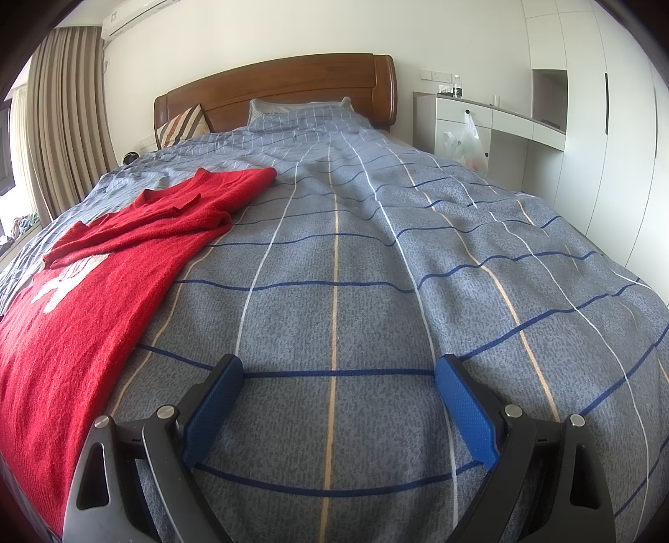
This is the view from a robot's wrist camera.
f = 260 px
The scene depth at the spot at (198, 161) is seven hundred fourteen millimetres.
A string stretched from the spot at (441, 414) to the spot at (278, 94) would measure one thousand eight hundred fifty millimetres.
The spot at (448, 298) is at a depth of one hundred twenty-seven millimetres.
